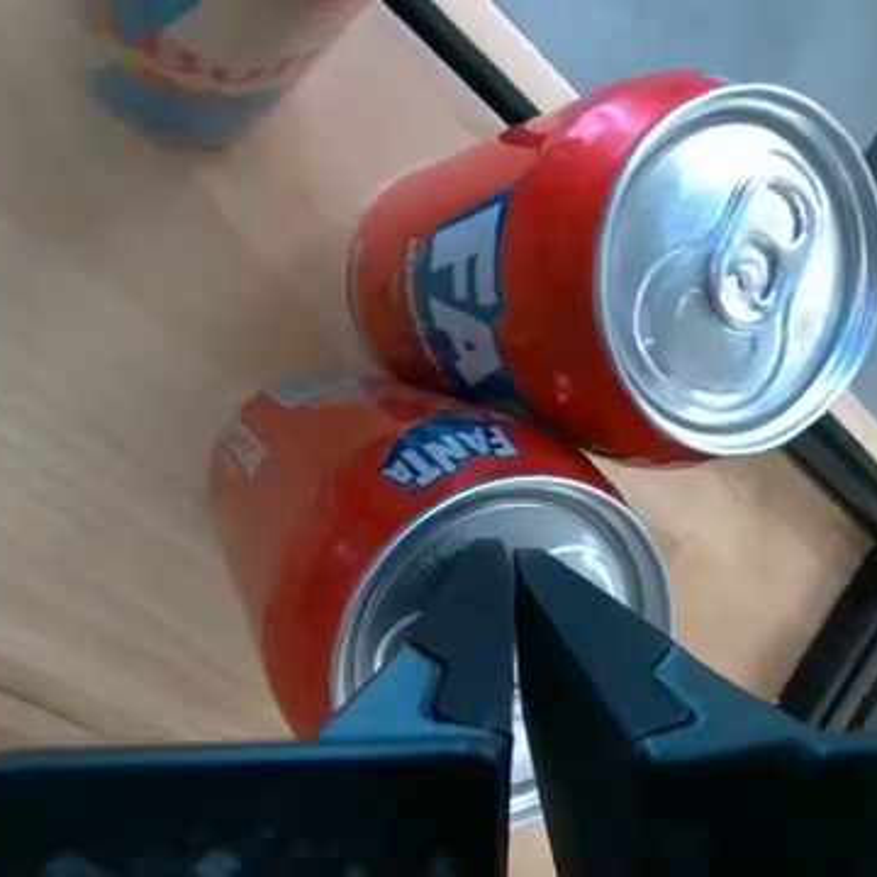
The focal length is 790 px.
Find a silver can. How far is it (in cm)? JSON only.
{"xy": [741, 239], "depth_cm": 11.9}
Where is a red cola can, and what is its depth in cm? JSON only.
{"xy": [617, 271], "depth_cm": 11.2}
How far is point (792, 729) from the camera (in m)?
0.06
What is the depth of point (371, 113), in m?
0.21
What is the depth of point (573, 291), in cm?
11.3
